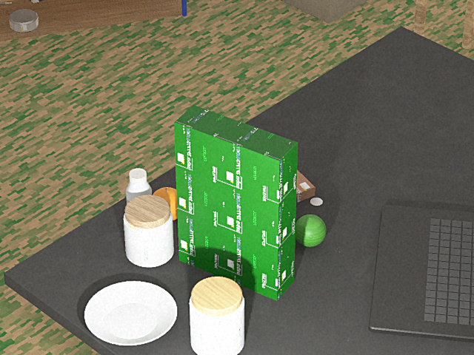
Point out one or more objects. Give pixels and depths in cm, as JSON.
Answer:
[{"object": "jar", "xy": [148, 231], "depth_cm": 243.7}]

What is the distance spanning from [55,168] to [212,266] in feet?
4.519

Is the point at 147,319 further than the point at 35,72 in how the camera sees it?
No

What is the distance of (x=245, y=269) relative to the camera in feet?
7.951

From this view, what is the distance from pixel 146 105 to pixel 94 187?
38.0 centimetres

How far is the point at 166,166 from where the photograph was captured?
12.352ft

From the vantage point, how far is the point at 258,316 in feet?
7.862

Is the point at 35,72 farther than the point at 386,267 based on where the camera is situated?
Yes

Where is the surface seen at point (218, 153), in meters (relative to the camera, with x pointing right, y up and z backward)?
(-0.029, 0.038, -2.303)

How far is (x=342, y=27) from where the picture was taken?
4.289 m

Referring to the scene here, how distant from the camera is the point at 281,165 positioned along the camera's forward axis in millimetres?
2252

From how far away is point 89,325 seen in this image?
2349 mm

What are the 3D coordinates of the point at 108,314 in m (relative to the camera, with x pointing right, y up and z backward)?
(-0.214, -0.228, -2.395)

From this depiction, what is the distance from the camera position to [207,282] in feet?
7.533

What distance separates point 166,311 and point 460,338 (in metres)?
0.484

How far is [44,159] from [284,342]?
1.589 m

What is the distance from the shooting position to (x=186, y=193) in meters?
2.399

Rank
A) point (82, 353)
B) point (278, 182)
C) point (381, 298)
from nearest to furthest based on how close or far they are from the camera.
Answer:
1. point (278, 182)
2. point (381, 298)
3. point (82, 353)
